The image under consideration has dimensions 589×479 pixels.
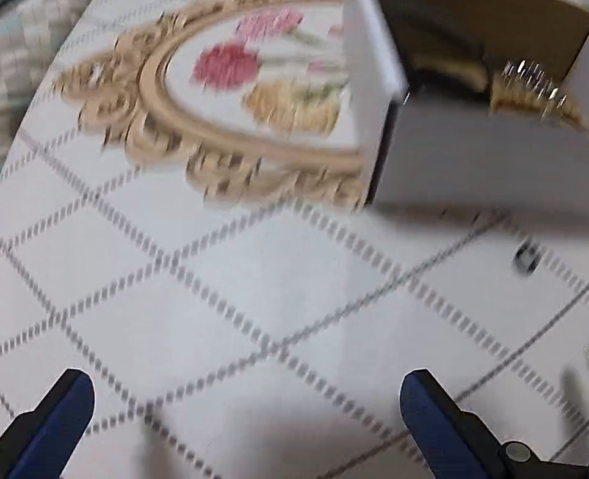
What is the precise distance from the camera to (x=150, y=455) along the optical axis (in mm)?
127

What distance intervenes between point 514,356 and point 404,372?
0.179 feet

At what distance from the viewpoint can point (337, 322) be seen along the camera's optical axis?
15.0 centimetres

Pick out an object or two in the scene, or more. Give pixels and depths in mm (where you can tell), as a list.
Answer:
- small dark ring [527, 256]
- white cardboard box [517, 165]: 132 mm
- white cloth [242, 288]: 157 mm
- gold-framed flower motif [242, 74]: 210 mm

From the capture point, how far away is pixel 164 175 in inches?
7.13

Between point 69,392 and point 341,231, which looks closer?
point 69,392

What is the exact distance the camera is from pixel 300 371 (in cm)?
14.2

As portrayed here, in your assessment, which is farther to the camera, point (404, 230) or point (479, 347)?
point (404, 230)

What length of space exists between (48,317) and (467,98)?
0.244 m

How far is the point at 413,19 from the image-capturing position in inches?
6.00

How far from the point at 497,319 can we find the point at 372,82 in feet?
0.370

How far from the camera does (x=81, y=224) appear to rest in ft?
0.561

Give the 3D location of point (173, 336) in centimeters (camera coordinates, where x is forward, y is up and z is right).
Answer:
(14.8, -4.1, -5.0)

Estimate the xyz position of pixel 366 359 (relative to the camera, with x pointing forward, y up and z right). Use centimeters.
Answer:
(14.4, -4.8, 3.0)

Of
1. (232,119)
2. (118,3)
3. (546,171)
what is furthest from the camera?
(118,3)

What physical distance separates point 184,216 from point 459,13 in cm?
19.7

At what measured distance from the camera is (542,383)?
0.135m

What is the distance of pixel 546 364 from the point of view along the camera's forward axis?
0.455 feet
